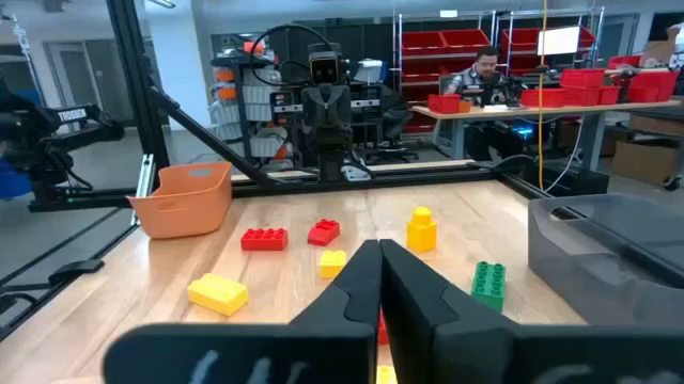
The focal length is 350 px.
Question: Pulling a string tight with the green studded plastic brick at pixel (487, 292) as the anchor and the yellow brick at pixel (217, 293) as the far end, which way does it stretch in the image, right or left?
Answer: left

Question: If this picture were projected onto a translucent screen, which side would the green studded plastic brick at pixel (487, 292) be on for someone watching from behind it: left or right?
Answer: left

